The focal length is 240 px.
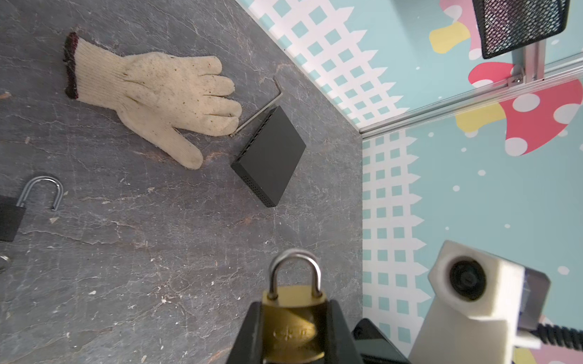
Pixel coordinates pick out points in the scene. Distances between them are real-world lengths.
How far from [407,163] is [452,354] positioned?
0.67 meters

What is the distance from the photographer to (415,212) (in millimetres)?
670

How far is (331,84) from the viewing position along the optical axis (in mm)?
679

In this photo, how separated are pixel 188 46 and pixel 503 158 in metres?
0.72

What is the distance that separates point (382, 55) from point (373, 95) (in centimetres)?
13.2

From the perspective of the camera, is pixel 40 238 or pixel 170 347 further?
pixel 170 347

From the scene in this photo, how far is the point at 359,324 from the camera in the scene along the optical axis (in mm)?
166

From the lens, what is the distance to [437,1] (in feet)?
1.52

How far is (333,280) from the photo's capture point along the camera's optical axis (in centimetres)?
55.4

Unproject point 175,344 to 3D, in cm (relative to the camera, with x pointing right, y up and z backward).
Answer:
(-14.1, -18.4, -28.4)

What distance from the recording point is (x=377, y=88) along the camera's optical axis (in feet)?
2.23

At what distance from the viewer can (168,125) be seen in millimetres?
312

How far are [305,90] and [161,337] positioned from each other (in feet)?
1.72

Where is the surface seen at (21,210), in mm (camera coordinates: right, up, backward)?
(-234, -23, -203)

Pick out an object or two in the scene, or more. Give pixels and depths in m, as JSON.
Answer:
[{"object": "hex key", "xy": [262, 109], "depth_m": 0.451}, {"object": "cream glove", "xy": [160, 91], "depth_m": 0.310}, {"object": "flat black box", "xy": [269, 155], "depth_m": 0.420}, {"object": "brass padlock", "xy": [293, 329], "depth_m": 0.082}]

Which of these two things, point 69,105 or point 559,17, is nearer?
point 69,105

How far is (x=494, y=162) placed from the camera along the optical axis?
58.7cm

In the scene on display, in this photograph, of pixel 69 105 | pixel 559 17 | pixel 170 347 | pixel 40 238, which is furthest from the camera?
pixel 559 17
